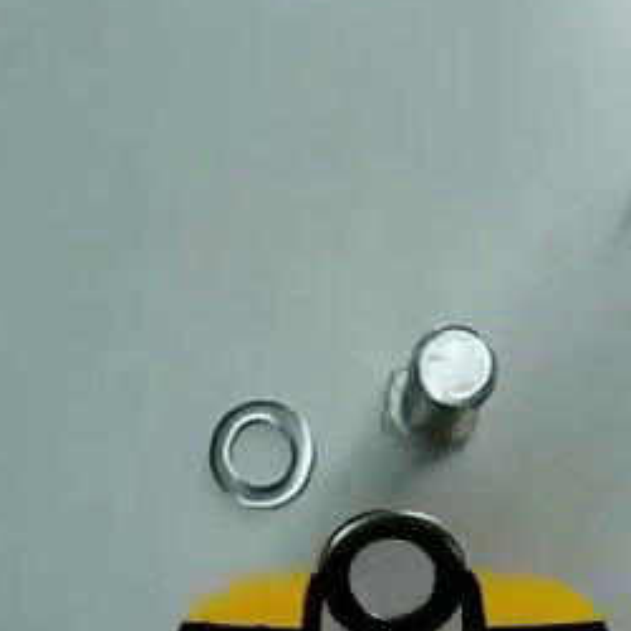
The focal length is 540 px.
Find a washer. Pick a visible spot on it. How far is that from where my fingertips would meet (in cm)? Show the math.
Where the fingertips would meet: pixel (371, 543), depth ≈ 12.4 cm
Washer: pixel (263, 412), depth ≈ 17.8 cm
Forward = object depth - fingertip depth = 17.8 - 12.4 = 5.4 cm
Right of the fingertips ≈ -3.8 cm
Down from the fingertips ≈ -2.5 cm
Total distance = √(forward² + right² + down²) = √(5.4² + (-3.8)² + (-2.5)²) = 7.1 cm
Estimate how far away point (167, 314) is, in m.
0.187
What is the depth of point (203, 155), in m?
0.205
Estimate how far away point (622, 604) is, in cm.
16.0
